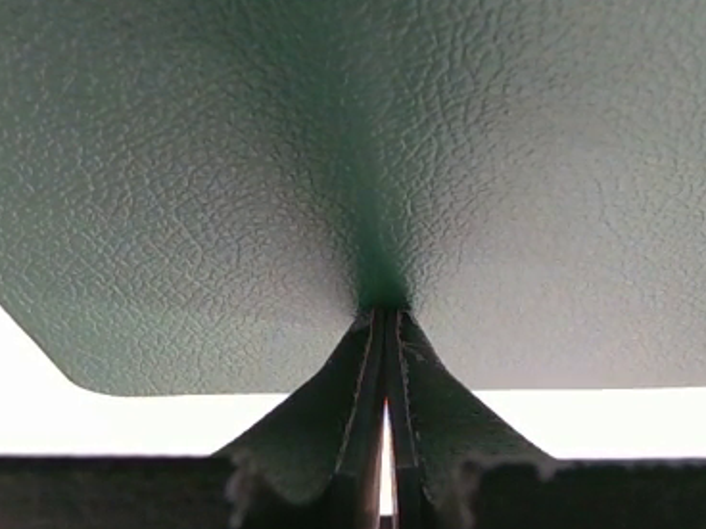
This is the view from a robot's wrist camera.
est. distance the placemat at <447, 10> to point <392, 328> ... 2.3 inches
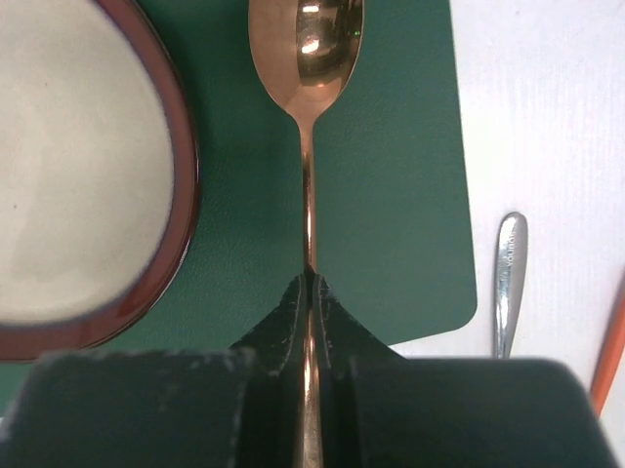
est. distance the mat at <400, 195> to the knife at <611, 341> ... 6.0 inches
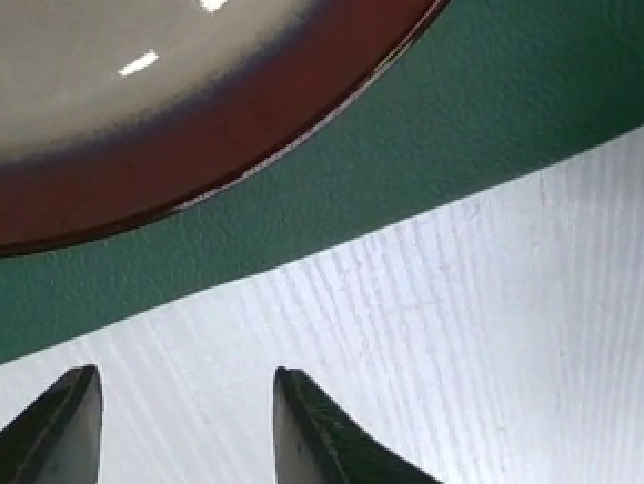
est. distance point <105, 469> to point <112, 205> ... 4.6 inches
